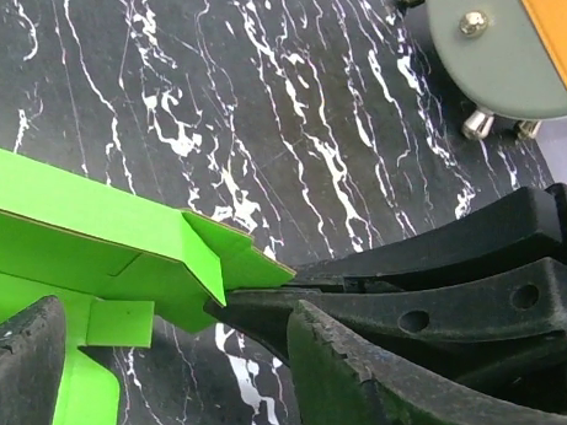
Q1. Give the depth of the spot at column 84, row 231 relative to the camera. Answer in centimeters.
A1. 14.2 cm

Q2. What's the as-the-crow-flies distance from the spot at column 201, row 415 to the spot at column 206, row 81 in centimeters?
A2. 20.1 cm

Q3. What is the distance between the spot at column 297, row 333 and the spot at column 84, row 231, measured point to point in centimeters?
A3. 6.5 cm

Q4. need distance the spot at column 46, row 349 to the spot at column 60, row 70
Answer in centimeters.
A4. 18.6 cm

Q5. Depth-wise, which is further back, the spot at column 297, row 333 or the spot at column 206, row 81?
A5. The spot at column 206, row 81

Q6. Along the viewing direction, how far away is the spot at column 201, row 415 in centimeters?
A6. 24.0 cm

